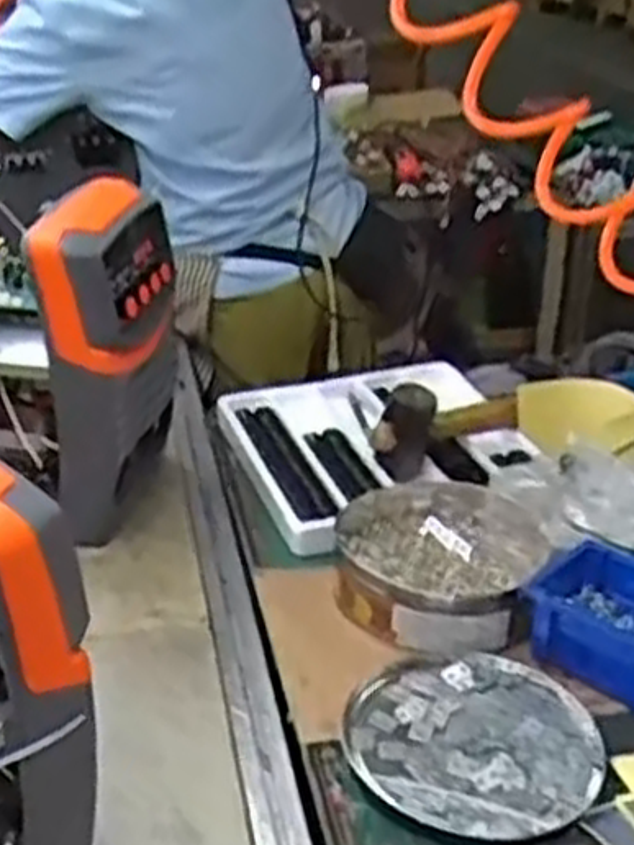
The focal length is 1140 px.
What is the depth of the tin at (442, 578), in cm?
103.8
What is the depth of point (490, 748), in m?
0.85
